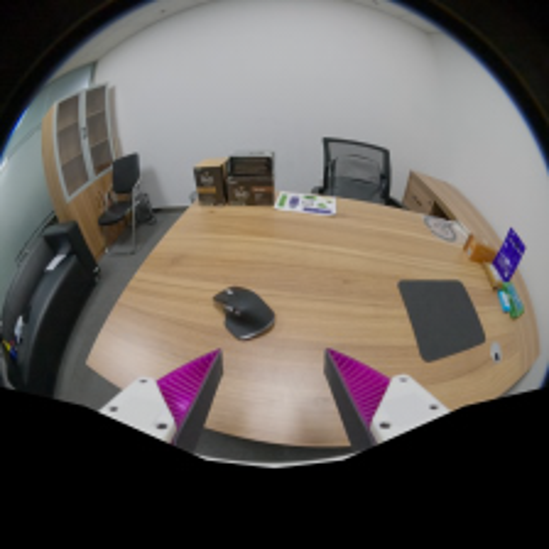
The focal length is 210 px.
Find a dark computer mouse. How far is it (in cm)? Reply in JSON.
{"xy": [246, 314], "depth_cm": 35.3}
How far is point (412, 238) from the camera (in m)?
0.569
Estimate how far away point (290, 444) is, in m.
0.227
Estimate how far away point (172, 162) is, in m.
1.772
